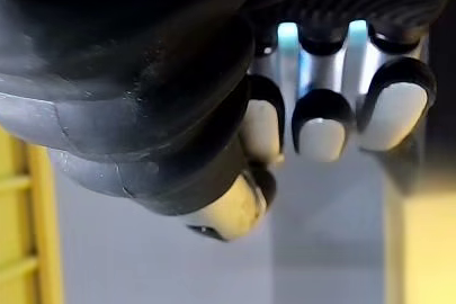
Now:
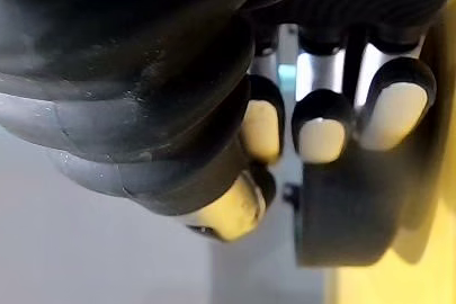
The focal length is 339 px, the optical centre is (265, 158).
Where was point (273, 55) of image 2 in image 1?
on the gripper
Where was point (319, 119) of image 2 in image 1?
moved
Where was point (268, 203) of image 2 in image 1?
on the gripper
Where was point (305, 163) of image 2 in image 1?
on the gripper
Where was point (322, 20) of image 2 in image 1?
on the gripper
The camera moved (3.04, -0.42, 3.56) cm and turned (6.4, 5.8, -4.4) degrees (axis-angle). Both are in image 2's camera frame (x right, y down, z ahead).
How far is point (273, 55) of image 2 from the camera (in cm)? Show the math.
In image 1: it moves with the camera, so can't triangulate
Estimated depth ≈ 11.1 cm
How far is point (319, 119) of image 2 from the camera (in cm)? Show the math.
In image 1: it moved, so can't triangulate
Estimated depth ≈ 11.5 cm
